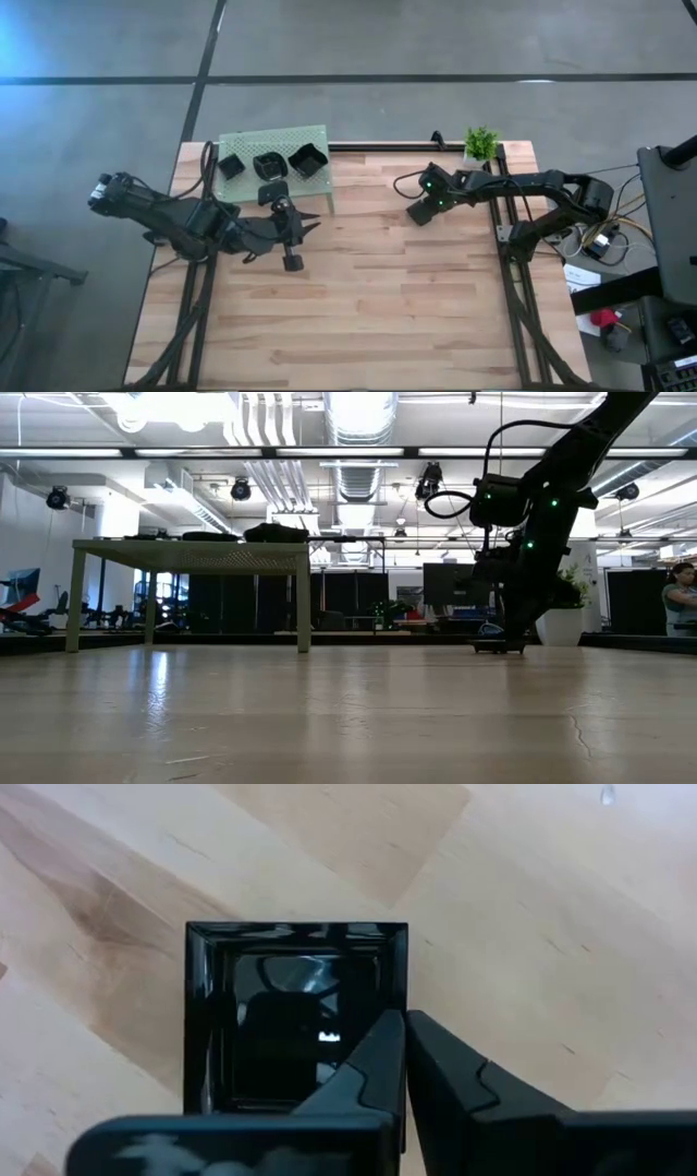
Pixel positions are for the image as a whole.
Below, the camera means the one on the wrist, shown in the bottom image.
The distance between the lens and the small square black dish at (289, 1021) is 4.8 inches.
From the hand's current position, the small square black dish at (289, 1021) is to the left.
